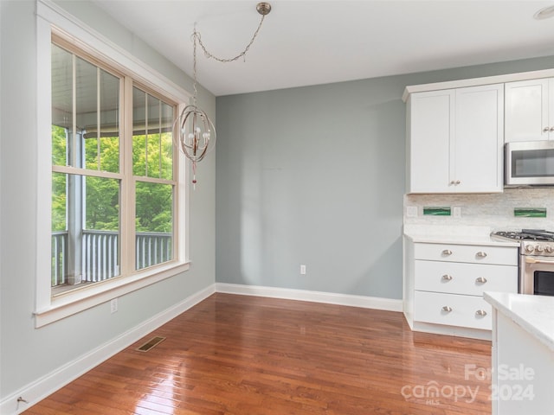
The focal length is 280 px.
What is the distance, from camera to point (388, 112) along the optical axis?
11.0 feet

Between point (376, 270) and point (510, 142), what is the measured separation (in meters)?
1.88

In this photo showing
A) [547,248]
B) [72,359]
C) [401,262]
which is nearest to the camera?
[72,359]

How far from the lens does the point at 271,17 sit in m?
2.30

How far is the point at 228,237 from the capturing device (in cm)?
398

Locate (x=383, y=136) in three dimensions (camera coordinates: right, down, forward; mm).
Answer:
(1290, -869, 3379)

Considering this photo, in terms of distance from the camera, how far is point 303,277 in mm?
3674

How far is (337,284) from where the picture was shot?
355cm

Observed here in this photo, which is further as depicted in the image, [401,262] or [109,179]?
[401,262]

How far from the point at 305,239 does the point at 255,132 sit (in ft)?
5.31

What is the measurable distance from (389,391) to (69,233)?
255 centimetres

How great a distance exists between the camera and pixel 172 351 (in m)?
2.36

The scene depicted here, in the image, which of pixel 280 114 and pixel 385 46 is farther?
pixel 280 114

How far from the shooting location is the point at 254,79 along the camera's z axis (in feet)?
11.3

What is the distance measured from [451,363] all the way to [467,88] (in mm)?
2561

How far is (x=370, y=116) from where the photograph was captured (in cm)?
341

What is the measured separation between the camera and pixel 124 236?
2551 mm

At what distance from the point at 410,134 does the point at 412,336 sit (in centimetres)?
206

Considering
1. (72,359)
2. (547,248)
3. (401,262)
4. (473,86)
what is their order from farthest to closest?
(401,262) → (473,86) → (547,248) → (72,359)

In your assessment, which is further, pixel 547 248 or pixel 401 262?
pixel 401 262

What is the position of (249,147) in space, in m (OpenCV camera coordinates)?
(-0.38, -0.84, 3.88)

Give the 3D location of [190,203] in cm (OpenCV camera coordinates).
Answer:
(-106, -5, 338)

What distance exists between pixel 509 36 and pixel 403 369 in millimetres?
3065
